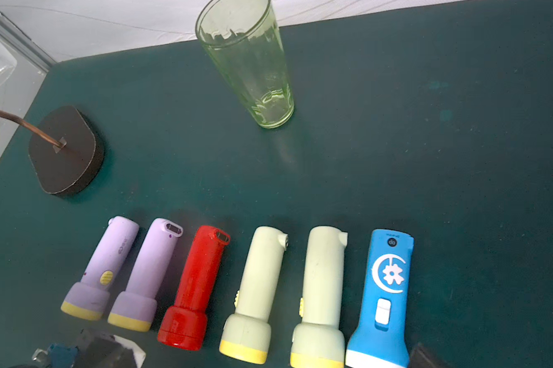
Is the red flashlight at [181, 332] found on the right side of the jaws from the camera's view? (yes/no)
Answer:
no
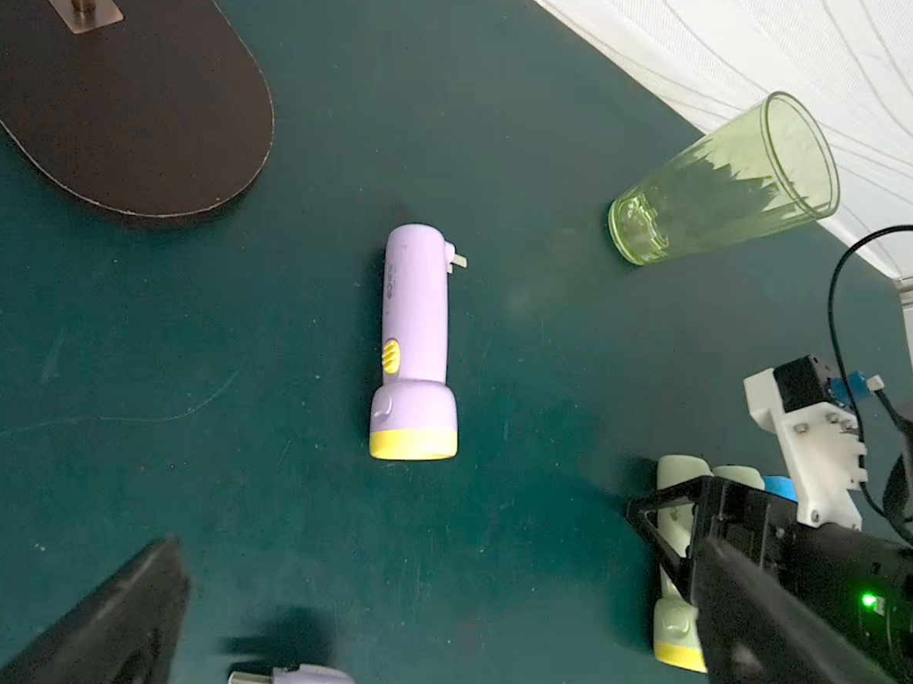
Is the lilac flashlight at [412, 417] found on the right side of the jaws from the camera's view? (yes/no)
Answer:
no
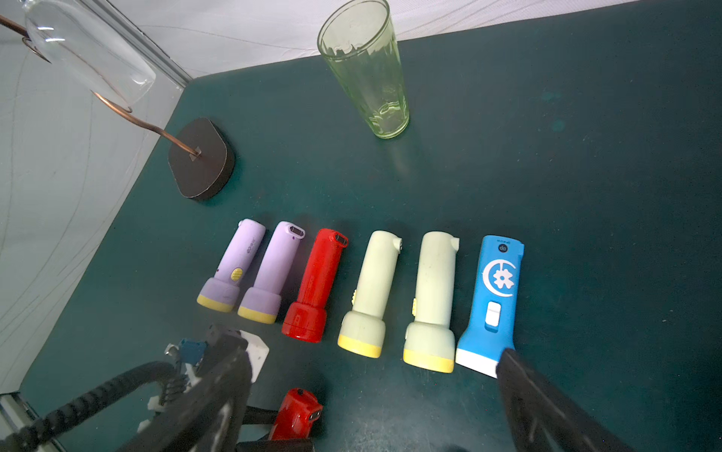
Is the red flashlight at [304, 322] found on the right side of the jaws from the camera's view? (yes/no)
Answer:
no
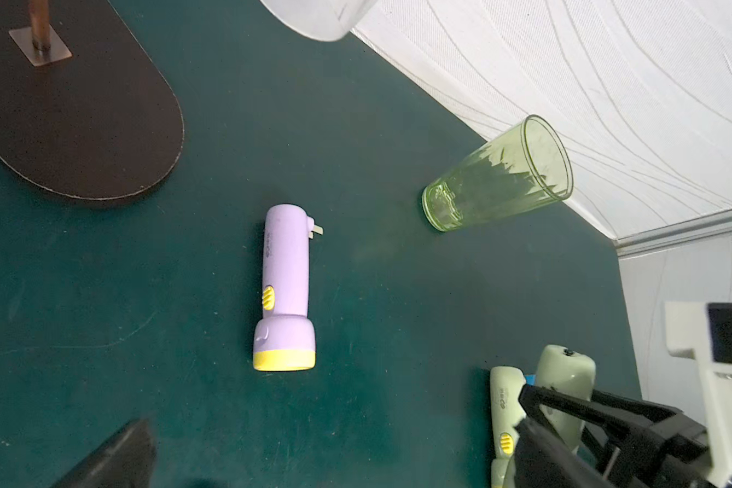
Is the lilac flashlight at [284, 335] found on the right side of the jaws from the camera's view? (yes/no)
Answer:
no
